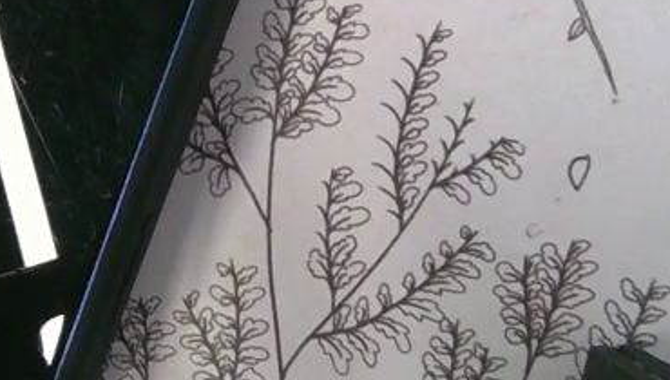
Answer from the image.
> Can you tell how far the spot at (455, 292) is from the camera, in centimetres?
10.6
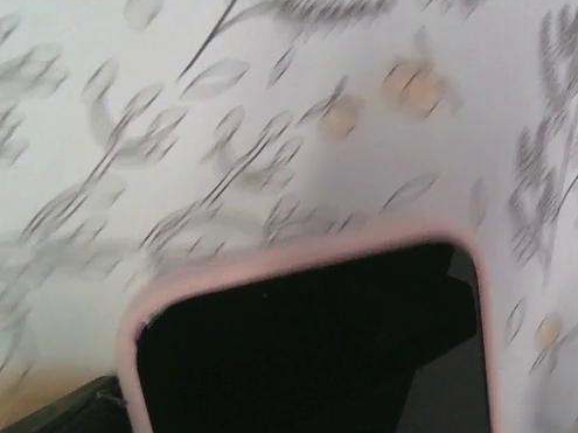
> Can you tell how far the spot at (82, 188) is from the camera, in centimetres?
9.6
